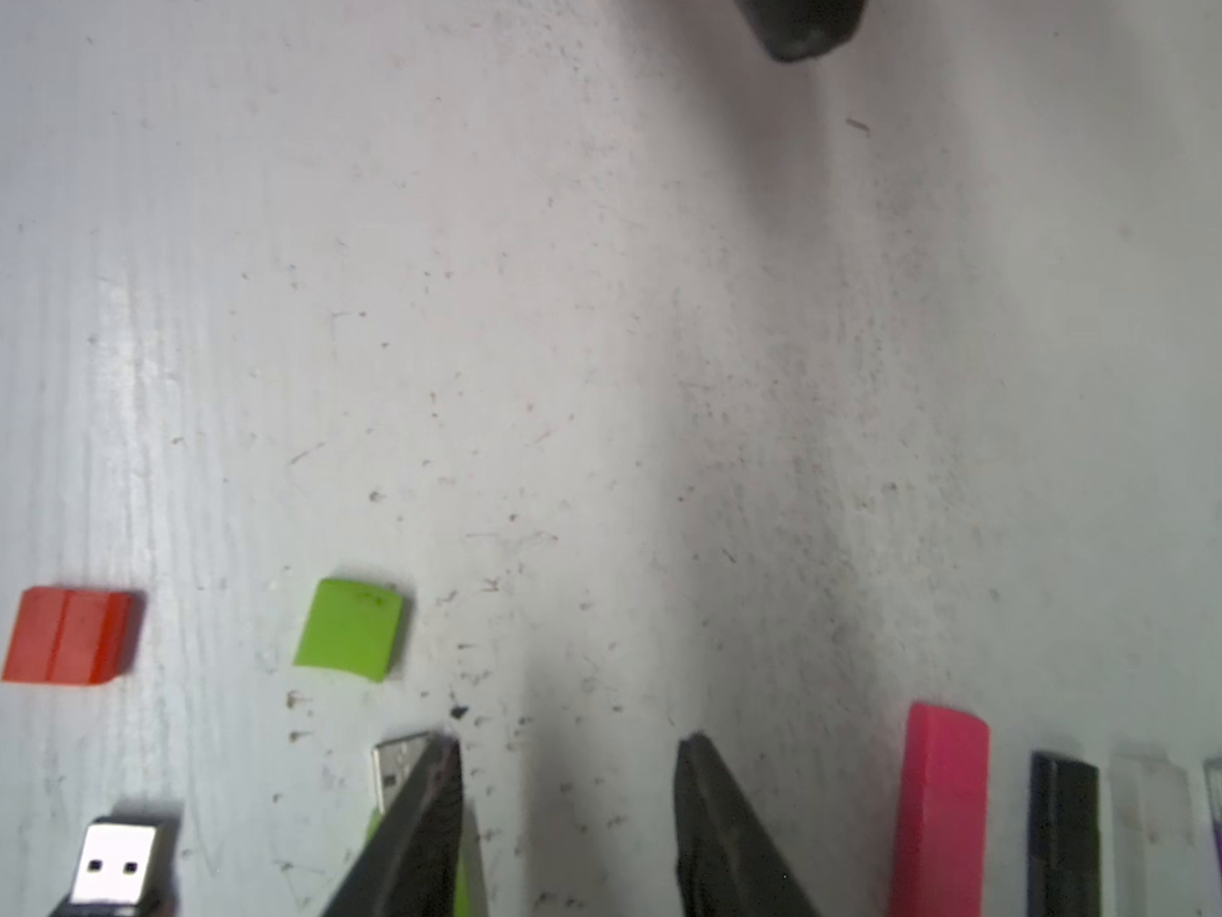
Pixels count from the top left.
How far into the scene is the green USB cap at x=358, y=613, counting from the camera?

129 mm

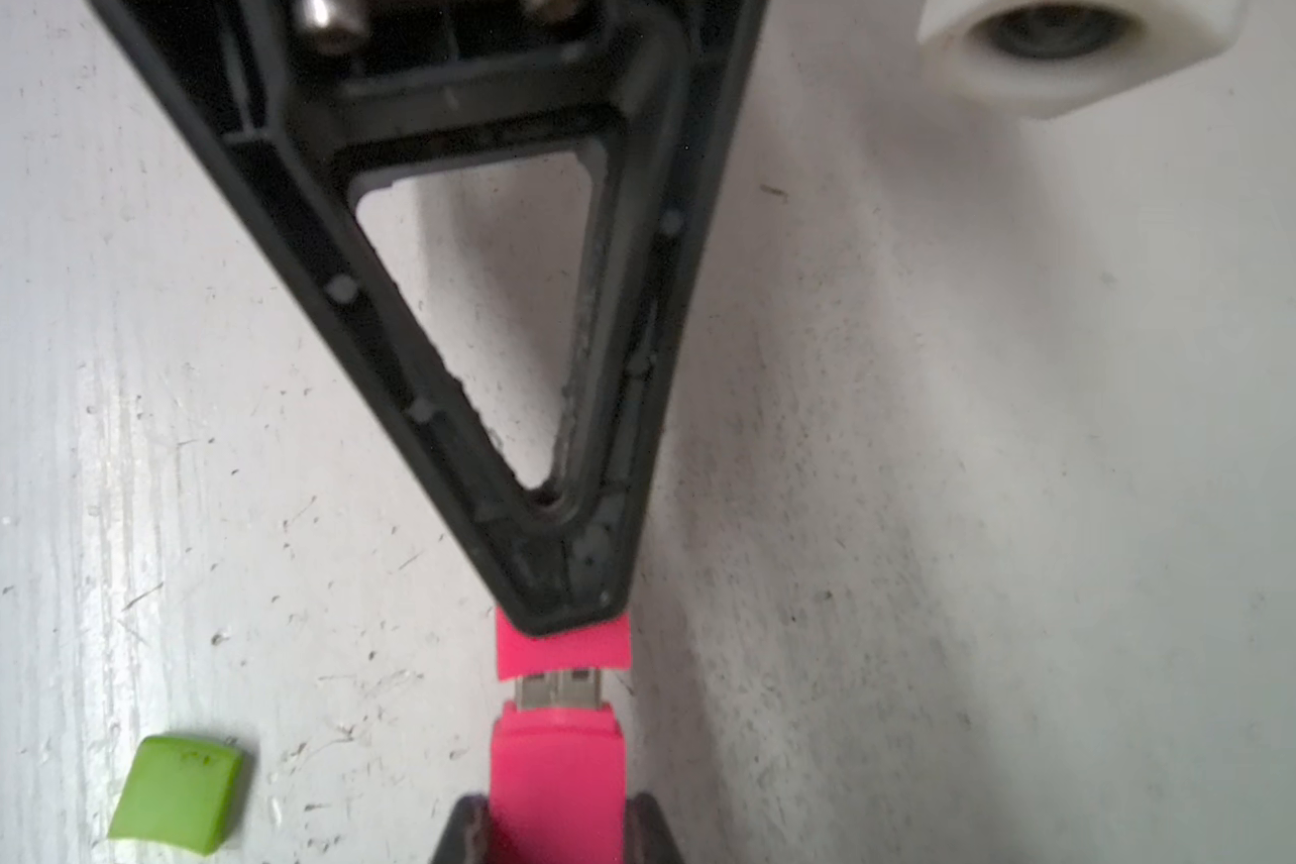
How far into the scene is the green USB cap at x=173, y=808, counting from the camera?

127 mm

